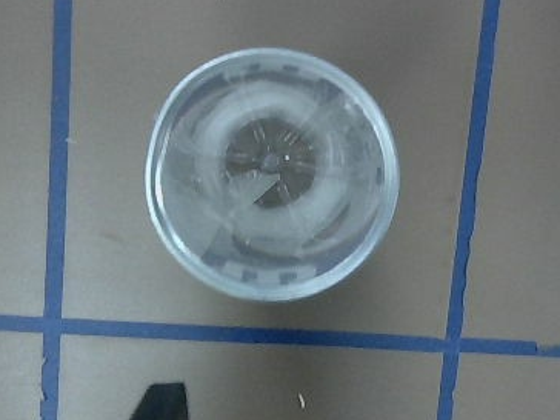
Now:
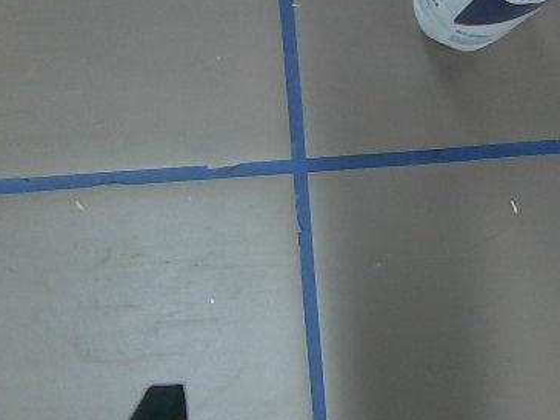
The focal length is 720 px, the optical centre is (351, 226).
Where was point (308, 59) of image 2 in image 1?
[78, 203]
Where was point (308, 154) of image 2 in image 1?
[64, 314]
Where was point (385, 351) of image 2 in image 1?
out of view
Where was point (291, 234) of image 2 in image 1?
[32, 403]
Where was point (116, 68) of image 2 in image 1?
out of view
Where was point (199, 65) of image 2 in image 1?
out of view
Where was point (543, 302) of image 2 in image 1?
out of view
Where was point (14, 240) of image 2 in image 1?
out of view
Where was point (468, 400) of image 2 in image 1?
out of view
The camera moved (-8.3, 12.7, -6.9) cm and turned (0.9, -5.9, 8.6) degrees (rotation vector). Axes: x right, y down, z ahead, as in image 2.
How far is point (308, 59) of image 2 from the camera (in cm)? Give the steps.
In image 1: (78, 203)
Lens distortion: small
Without the rotation = (78, 203) rotated by (-0.9, 5.9, -8.6) degrees = (160, 249)
Disparity in y = 249 - 59 = 190 px
Pixels from centre = 249 - 226 = 23 px
Depth = (focal length · move down - pixels from centre · move ahead) / disparity = (720 · 12.7 - 23 · (-6.9)) / 190 = (9144 - (-158.7)) / 190 = 9302.7 / 190 = 49.0 cm
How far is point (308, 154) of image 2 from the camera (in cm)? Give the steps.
In image 1: (64, 314)
Lens distortion: small
Without the rotation = (64, 314) rotated by (-0.9, 5.9, -8.6) degrees = (162, 358)
Disparity in y = 358 - 154 = 204 px
Pixels from centre = 358 - 226 = 132 px
Depth = (focal length · move down - pixels from centre · move ahead) / disparity = (720 · 12.7 - 132 · (-6.9)) / 204 = (9144 - (-910.8)) / 204 = 10054.8 / 204 = 49.3 cm
